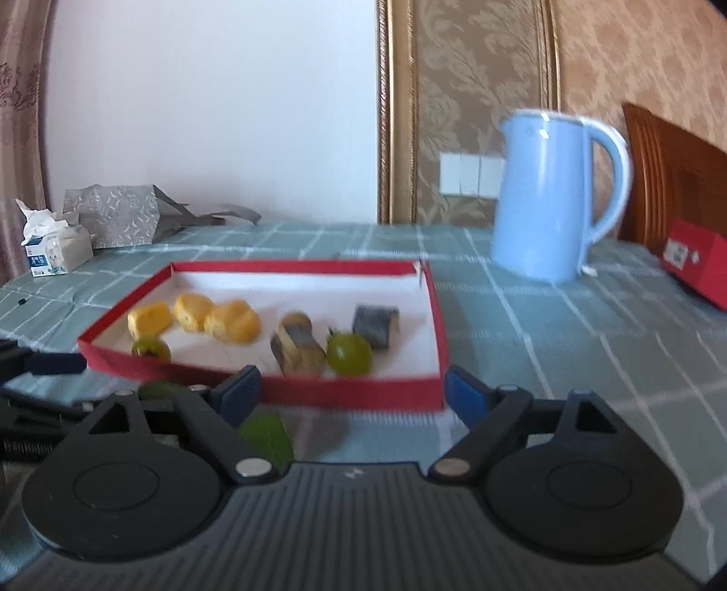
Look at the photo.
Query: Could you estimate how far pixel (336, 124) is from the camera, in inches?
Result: I'd say 29.5 in.
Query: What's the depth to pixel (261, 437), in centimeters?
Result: Depth: 16.6 cm.
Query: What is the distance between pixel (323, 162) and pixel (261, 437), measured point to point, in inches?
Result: I get 28.9 in.
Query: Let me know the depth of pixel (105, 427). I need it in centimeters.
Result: Maybe 6.4 cm.
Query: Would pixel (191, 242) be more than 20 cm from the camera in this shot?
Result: yes
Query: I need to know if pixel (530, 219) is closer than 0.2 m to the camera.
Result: no
